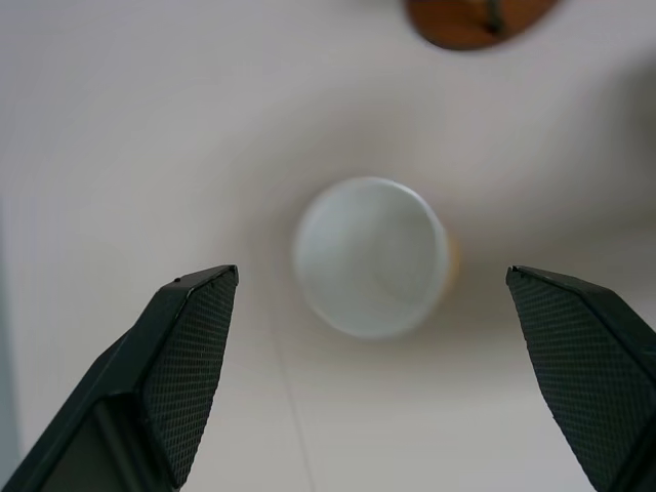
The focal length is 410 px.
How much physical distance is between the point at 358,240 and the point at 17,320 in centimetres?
42.3

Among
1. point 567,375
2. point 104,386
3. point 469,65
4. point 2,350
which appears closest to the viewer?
point 104,386

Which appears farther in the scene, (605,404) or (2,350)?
(2,350)

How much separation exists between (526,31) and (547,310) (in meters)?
0.21

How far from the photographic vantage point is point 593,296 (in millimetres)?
74

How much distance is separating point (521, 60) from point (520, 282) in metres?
0.19

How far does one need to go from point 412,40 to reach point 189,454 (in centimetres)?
26.7

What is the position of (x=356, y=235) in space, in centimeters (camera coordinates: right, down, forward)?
(1.9, -0.8, 27.4)

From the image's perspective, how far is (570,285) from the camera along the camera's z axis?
7.9 cm

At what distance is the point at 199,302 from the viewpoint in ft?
0.25

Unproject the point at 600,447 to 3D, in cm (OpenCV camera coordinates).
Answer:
(4.7, 3.5, 6.9)

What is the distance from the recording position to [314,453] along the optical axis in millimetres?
297

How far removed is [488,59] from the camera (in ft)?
0.80

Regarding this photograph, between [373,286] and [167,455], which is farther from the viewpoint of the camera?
[373,286]

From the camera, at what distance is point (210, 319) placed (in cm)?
8.4

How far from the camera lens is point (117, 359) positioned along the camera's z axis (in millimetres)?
61

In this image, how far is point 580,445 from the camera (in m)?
0.07

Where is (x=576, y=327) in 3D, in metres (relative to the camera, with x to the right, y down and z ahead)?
(0.047, 0.015, 0.076)

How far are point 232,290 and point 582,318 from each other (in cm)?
7.6

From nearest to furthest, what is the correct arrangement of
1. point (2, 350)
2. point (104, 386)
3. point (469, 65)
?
point (104, 386) → point (469, 65) → point (2, 350)

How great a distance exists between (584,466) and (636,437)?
0.02m

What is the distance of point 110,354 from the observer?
0.211 ft

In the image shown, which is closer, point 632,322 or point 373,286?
point 632,322
